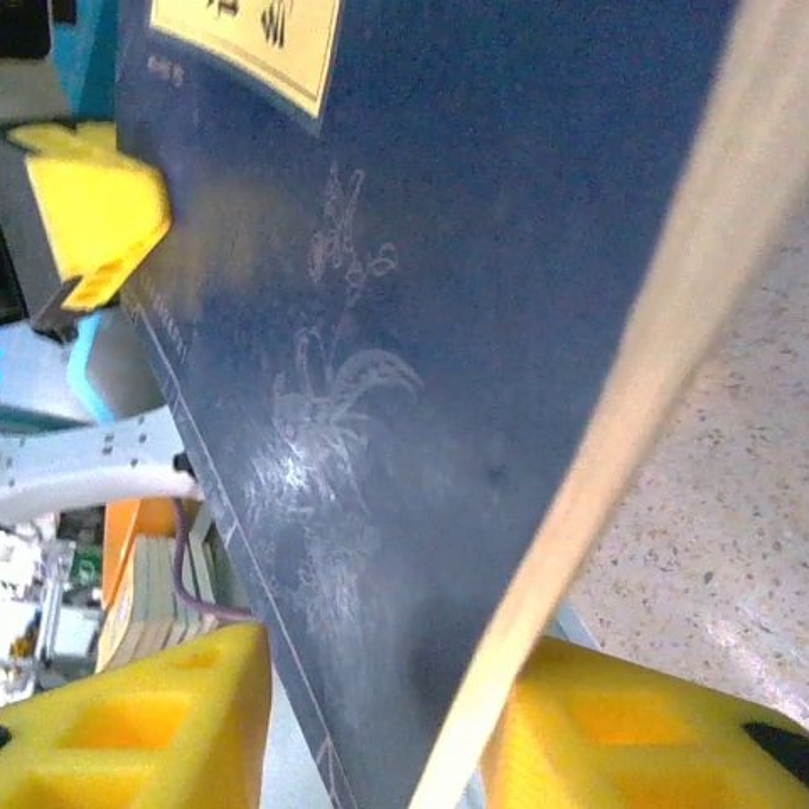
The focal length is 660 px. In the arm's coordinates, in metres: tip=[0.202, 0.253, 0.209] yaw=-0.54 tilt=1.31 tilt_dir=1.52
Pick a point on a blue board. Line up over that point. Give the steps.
Blue board: pixel (381, 302)
Where the gripper would land: (374, 656)
Offset right in the picture ≈ 0.029 m
Offset up in the picture ≈ 0.037 m
Picture right, in the arm's axes = (cos(yaw), sin(yaw)) = (cos(-0.54), sin(-0.54)) = (0.858, -0.514)
Picture up, in the arm's axes = (-sin(yaw), cos(yaw)) = (0.514, 0.858)
Move = offset right × picture right + offset up × picture up = 0.029 × (0.858, -0.514) + 0.037 × (0.514, 0.858) = (0.044, 0.017) m
New position = tip + move = (0.202, 0.253) + (0.044, 0.017) = (0.246, 0.270) m
Distance to move = √(0.044² + 0.017²) = 0.047 m
Already lined up (within 0.02 m)? 0.047 ≥ 0.02, so no
